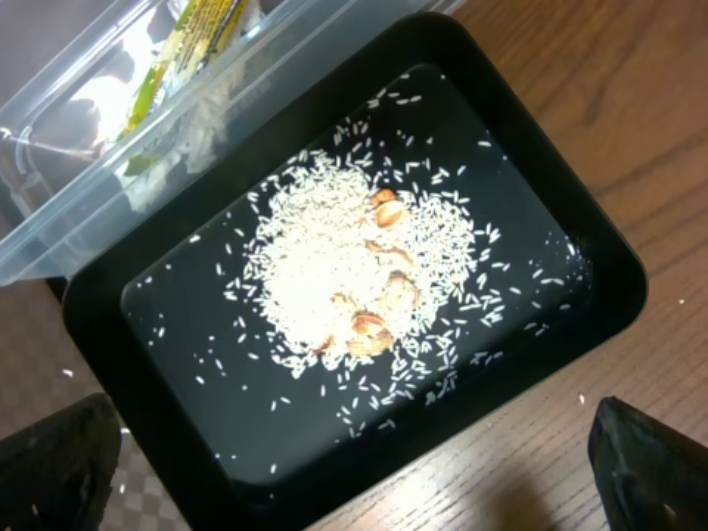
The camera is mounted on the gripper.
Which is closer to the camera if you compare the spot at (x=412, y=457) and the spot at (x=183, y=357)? That would be the spot at (x=412, y=457).
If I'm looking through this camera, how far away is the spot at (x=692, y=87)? Maybe 25.4 cm.
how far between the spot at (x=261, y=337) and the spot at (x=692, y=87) ~27.6 cm
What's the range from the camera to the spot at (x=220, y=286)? Its depth is about 29.4 cm.
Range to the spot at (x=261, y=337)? Estimated at 29.1 cm.
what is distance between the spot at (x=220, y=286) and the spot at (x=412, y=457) They're about 14.9 cm apart.
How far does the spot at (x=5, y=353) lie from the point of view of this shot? I'd estimate 31.8 cm.
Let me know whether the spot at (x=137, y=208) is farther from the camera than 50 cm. No.
